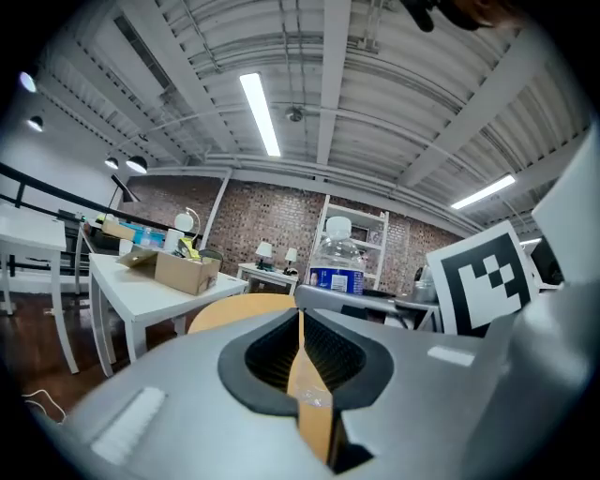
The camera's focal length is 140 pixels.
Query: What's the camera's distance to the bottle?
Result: ~0.14m
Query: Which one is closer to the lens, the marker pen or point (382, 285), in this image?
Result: Not in view
